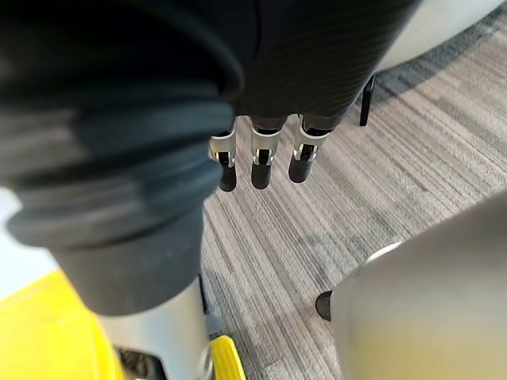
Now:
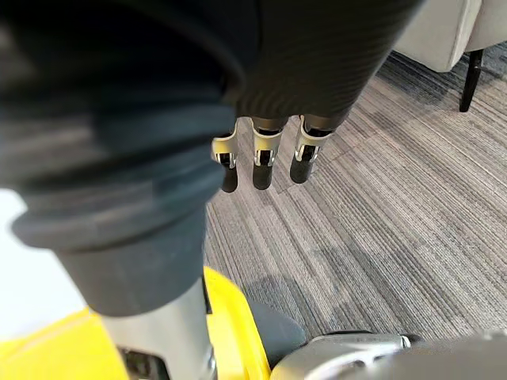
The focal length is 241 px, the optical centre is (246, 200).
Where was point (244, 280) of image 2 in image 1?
hidden
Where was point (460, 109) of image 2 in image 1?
[358, 125]
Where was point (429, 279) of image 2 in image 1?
[323, 270]
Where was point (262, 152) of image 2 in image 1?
on the gripper
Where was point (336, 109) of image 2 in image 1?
on the gripper
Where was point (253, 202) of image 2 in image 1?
hidden
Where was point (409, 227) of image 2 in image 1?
[311, 227]
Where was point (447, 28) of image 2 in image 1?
hidden
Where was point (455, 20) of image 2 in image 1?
hidden
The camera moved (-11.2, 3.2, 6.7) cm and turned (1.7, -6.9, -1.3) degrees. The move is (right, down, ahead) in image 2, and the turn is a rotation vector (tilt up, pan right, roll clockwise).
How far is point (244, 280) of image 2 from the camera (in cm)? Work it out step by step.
Match in image 1: hidden, so can't triangulate
Estimated depth ~ 62.6 cm
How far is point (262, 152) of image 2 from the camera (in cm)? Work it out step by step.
Match in image 1: it moves with the camera, so can't triangulate
Estimated depth ~ 15.3 cm
